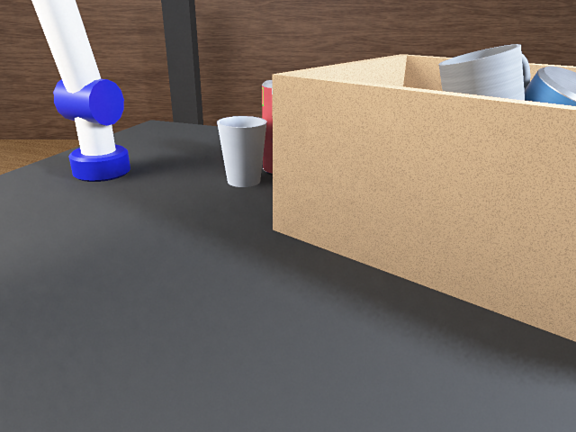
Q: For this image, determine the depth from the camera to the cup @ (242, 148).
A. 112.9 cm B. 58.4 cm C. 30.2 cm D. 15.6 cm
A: B
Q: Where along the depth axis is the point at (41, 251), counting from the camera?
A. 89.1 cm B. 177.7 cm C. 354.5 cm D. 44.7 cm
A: D
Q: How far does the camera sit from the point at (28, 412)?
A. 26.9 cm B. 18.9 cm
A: A
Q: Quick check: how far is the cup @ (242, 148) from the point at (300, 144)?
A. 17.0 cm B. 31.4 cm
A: A
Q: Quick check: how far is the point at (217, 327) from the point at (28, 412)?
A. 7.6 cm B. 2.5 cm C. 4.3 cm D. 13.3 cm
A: D
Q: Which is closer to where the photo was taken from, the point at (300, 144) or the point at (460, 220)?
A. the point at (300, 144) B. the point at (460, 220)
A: B
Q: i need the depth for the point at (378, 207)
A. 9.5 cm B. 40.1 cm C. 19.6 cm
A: B
